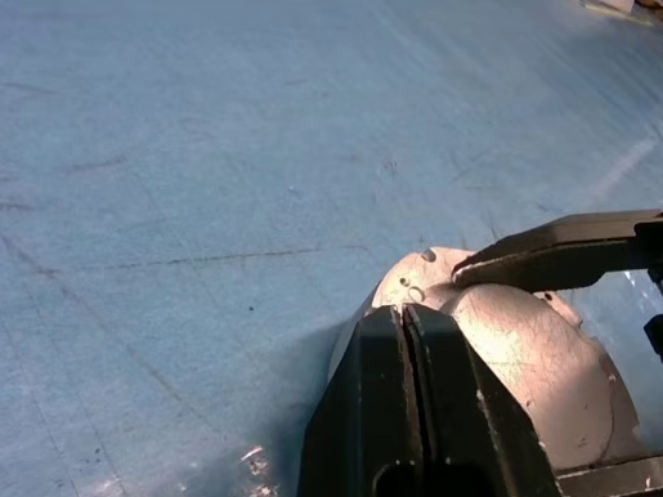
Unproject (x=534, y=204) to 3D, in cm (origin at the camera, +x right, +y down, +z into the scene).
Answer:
(12.6, -2.7, 30.7)

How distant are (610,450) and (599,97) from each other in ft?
1.552

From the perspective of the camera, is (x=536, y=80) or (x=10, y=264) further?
(x=536, y=80)

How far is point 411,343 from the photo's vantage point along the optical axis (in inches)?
3.18

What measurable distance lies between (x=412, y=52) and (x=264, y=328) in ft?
0.883

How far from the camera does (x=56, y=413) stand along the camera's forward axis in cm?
12.8

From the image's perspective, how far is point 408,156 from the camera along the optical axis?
276 mm

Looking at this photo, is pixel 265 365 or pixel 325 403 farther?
pixel 265 365

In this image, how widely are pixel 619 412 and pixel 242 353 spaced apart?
113 millimetres

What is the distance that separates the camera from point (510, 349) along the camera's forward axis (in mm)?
136

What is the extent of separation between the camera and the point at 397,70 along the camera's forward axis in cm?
33.5

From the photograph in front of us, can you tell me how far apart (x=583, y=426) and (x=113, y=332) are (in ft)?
0.435

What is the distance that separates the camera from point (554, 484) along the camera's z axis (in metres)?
0.059

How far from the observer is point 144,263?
16.5 cm

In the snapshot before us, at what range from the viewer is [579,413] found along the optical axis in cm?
13.3

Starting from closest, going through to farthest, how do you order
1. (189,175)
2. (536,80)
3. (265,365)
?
(265,365) < (189,175) < (536,80)

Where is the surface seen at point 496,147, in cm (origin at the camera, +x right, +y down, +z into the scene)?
(10.9, -6.7, 33.0)

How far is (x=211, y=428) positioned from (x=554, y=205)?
261mm

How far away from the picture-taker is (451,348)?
7.6 centimetres

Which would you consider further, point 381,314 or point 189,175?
point 189,175

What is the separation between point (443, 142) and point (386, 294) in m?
0.192

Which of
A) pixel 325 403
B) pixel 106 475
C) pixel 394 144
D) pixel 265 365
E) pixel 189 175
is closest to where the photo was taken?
pixel 325 403

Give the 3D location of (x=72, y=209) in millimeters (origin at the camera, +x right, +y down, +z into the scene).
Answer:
(-85, -13, 169)
